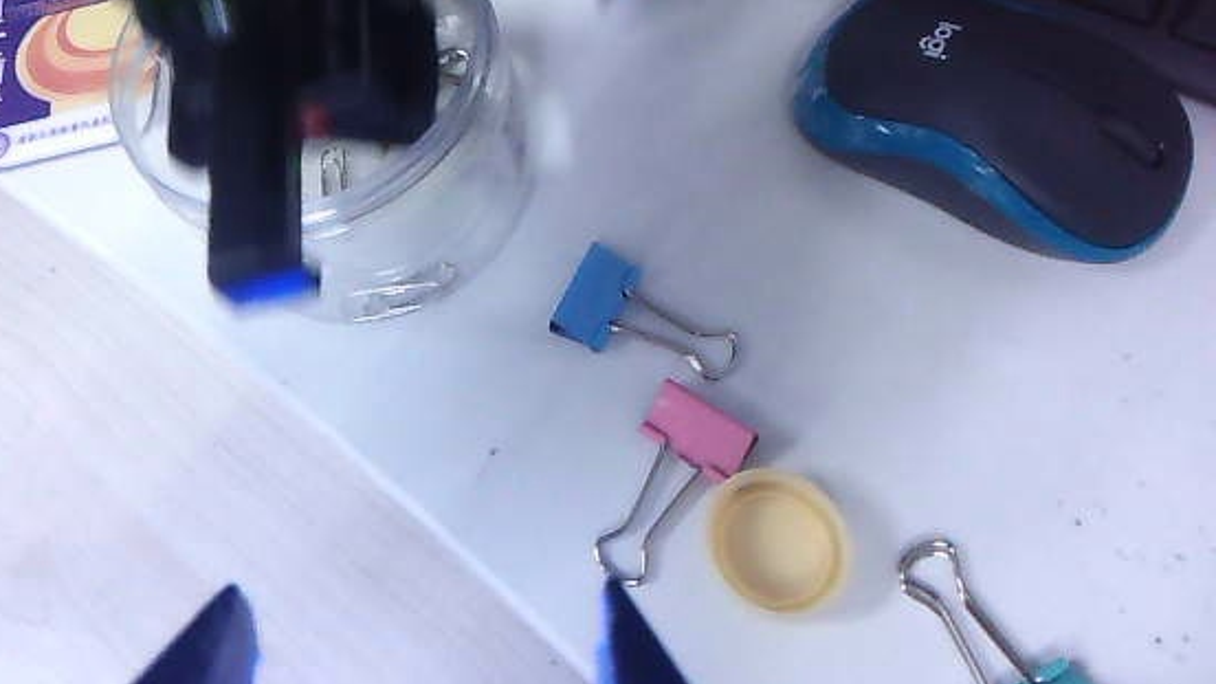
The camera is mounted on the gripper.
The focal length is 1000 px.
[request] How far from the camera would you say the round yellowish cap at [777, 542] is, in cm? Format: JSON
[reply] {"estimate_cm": 23.6}
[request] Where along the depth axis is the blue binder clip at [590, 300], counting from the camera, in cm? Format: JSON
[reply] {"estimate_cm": 26.7}
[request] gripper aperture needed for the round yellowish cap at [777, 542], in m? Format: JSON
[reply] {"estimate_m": 0.030}
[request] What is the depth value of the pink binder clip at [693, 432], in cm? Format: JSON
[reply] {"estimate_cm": 24.7}
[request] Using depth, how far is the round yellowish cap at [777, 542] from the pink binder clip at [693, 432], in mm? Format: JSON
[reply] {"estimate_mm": 31}
